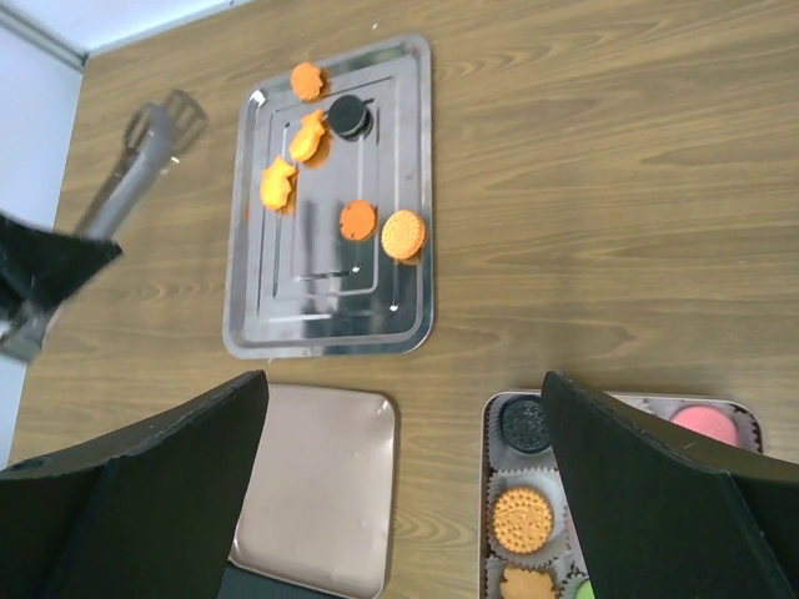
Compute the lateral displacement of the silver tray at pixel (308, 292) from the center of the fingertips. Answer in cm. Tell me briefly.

Maybe 10.5 centimetres left.

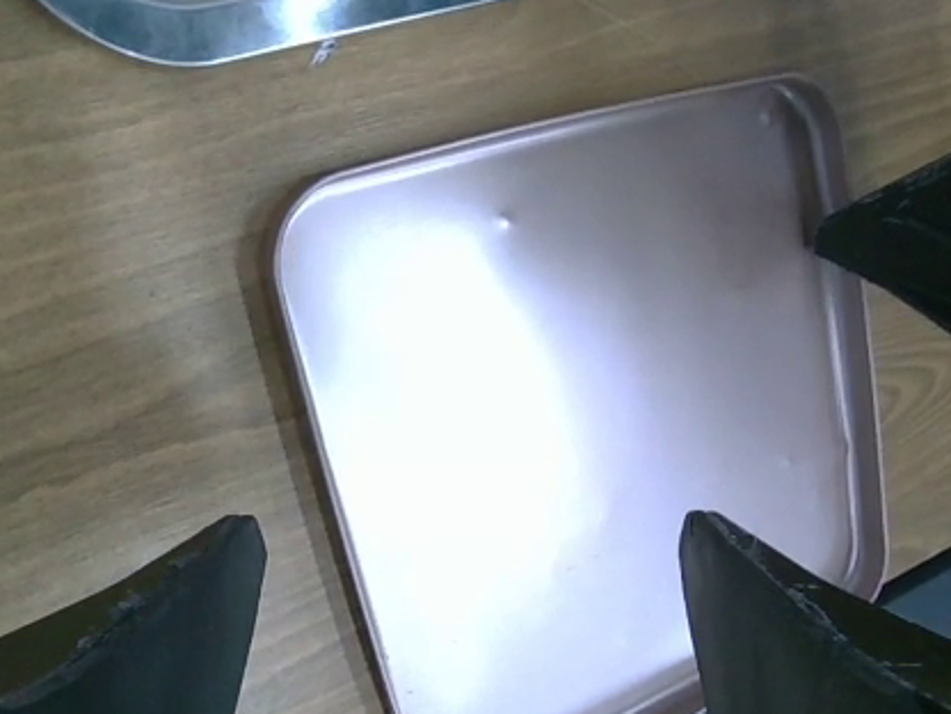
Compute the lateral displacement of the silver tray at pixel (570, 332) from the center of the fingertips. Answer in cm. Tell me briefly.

Maybe 2.9 centimetres right.

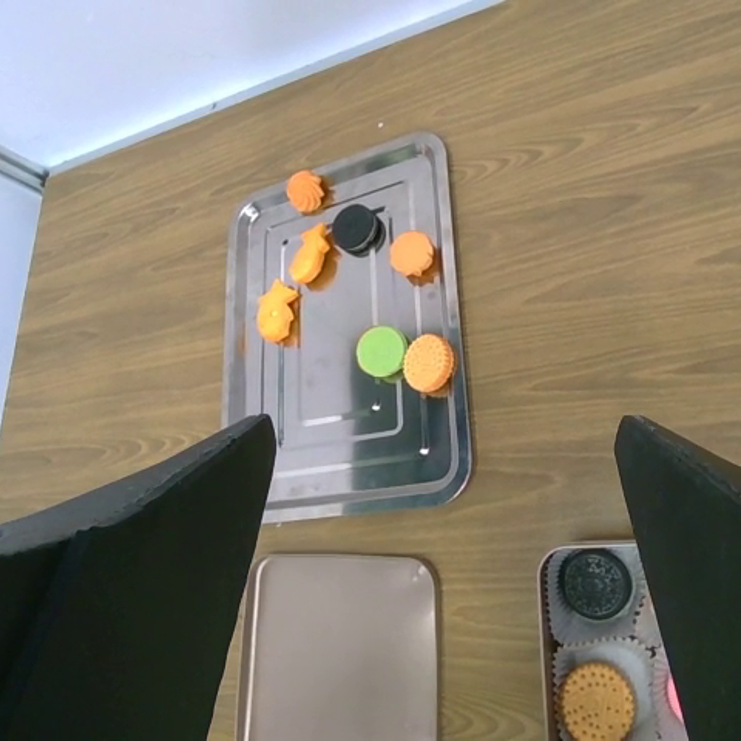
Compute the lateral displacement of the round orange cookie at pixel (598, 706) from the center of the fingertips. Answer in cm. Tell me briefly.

Maybe 10.2 centimetres right.

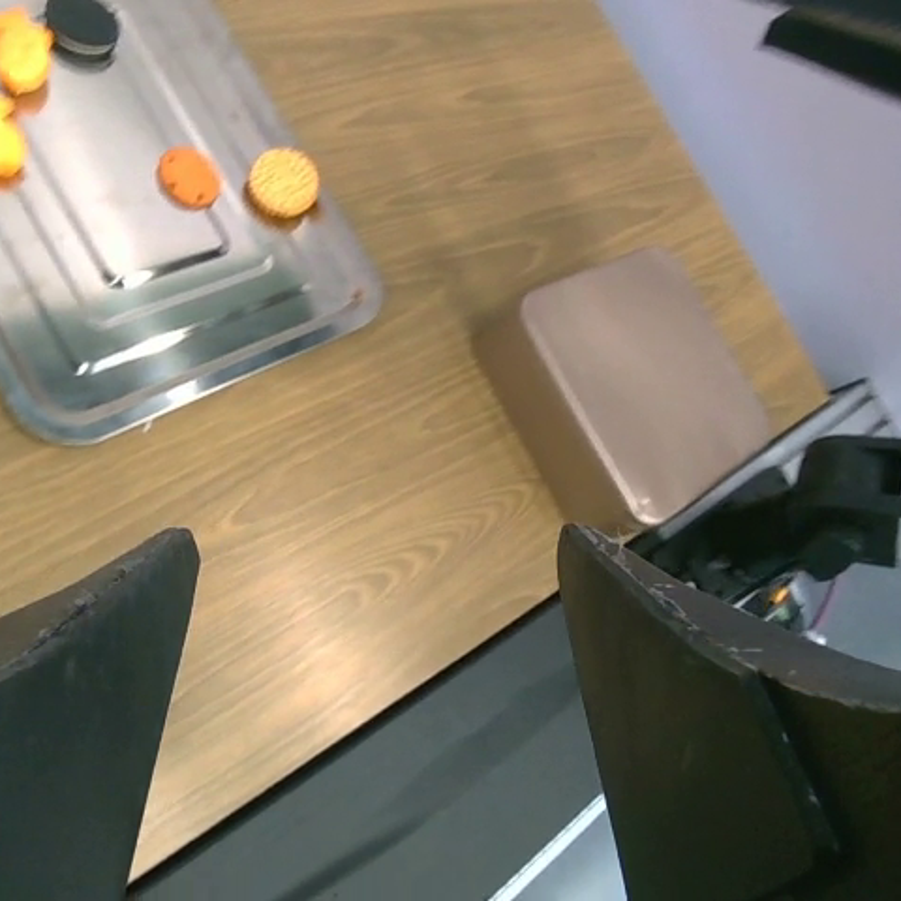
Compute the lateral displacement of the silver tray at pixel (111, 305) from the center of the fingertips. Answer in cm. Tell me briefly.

Maybe 16.4 centimetres left.

